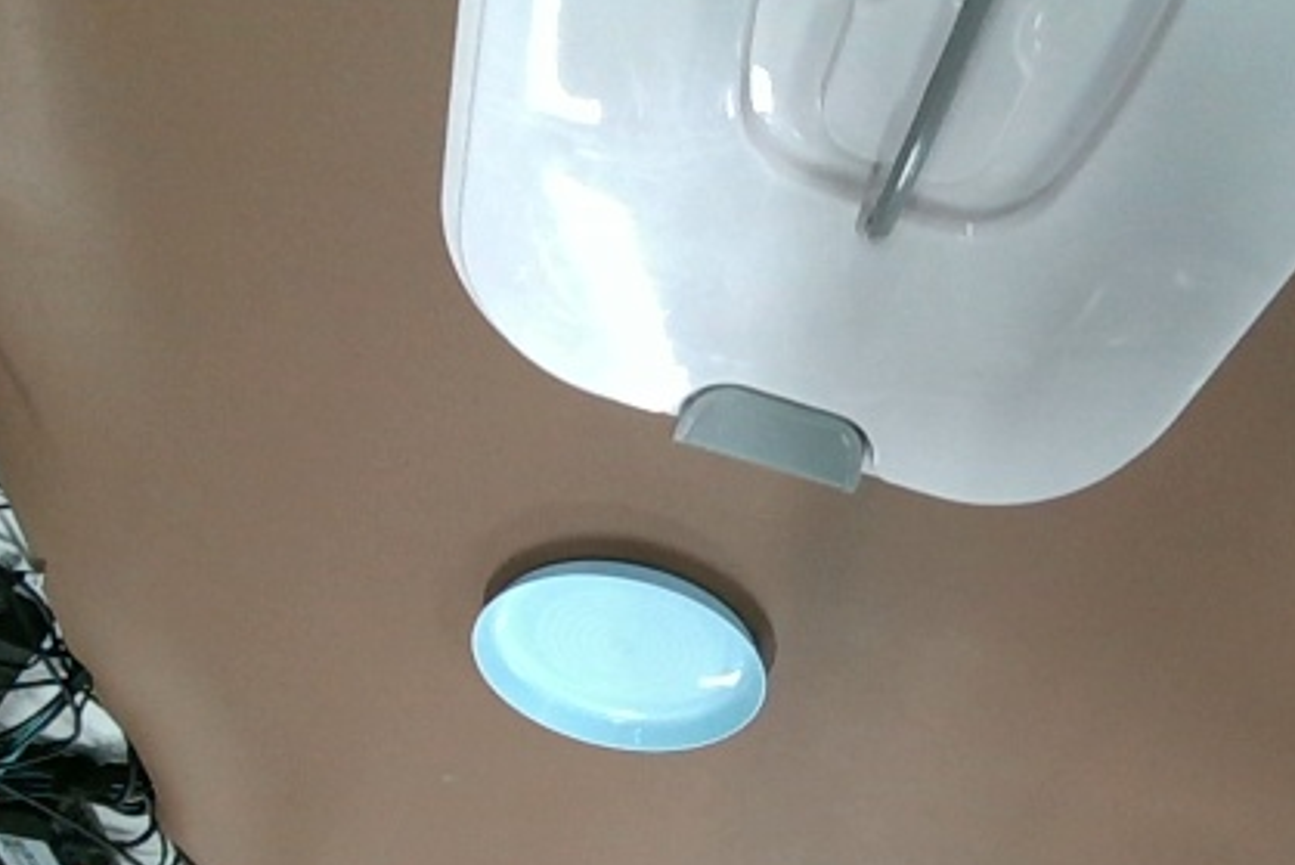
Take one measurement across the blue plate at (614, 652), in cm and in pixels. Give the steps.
Physical size ≈ 18.3 cm
Opposite edges: (475, 626), (764, 684)
Size in the image = √((764 − 475)² + (684 − 626)²) = 295 px
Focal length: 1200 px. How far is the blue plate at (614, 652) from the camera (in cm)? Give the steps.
Depth = focal length × physical size / size in the image = 1200 × 18.3 / 295 = 74.4 cm
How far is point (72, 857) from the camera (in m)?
1.062
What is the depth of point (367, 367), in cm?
60.9
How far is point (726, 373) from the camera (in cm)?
38.2
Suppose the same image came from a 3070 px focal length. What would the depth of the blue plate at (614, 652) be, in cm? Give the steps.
Depth = focal length × physical size / size in the image = 3070 × 18.3 / 295 = 190.4 cm
